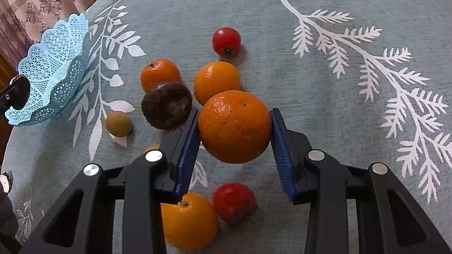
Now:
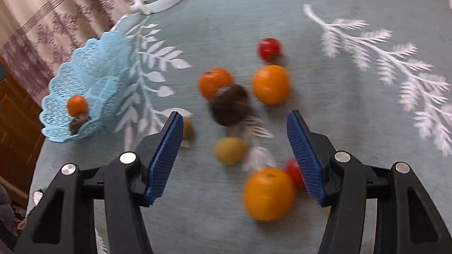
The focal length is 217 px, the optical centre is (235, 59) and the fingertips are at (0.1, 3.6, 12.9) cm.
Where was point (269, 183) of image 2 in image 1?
[184, 213]
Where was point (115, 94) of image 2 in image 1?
[65, 81]
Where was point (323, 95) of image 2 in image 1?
[280, 104]
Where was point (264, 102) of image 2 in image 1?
[204, 106]
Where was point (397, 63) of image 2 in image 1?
[383, 71]
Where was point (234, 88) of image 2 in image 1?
[169, 86]
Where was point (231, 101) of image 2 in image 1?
[163, 102]
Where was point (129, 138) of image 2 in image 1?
[78, 129]
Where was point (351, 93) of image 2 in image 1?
[317, 106]
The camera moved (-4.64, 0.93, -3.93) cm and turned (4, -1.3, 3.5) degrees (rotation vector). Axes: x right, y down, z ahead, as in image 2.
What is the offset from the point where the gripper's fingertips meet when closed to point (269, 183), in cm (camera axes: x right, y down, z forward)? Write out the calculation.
Same point in image 1: (184, 213)
Lens distortion: too large to triangulate
Estimated depth ≈ 12.9 cm
Right of the camera ≈ 2.3 cm
Down from the camera ≈ 8.5 cm
From the fingertips = (right, down, depth) − fingertips = (2.3, 8.5, 12.9) − (0.1, 3.6, 12.9) = (2.2, 4.9, 0.0) cm
Between the fingers? no
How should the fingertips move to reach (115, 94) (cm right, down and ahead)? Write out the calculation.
Same point in image 1: (65, 81)
Lens distortion: too large to triangulate
Estimated depth ≈ 24.0 cm
Right of the camera ≈ -15.0 cm
Down from the camera ≈ 4.5 cm
From the fingertips = (right, down, depth) − fingertips = (-15.0, 4.5, 24.0) − (0.1, 3.6, 12.9) = (-15.1, 0.9, 11.1) cm
Between the fingers? no
